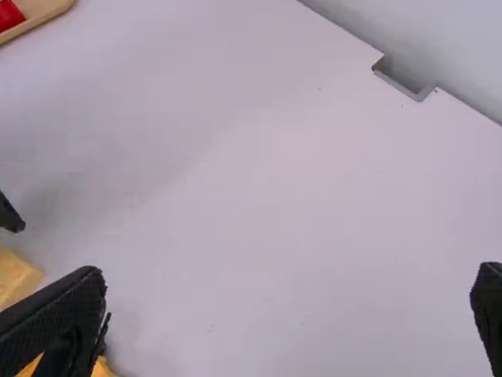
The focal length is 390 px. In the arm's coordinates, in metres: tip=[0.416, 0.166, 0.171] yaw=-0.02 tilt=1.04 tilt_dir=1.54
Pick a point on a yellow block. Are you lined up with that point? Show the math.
Yellow block: pixel (7, 278)
Spot straight below the gripper: (292, 361)
Error right in the image ~ -0.209 m
Error up in the image ~ 0.052 m
Image right, in the arm's axes = (cos(yaw), sin(yaw)) = (cos(-0.02), sin(-0.02)) = (1.000, -0.020)
Image up, in the arm's axes = (-sin(yaw), cos(yaw)) = (0.020, 1.000)
Move = error right * image right + error up * image up = -0.209 * (1.000, -0.020) + 0.052 * (0.020, 1.000) = (-0.208, 0.056) m
Target = tip + move = (0.416, 0.166) + (-0.208, 0.056) = (0.208, 0.222) m
Distance to move = sqrt((-0.208)**2 + 0.056**2) = 0.215 m
Lined up (within 0.02 m)? 0.215 >= 0.02, so no
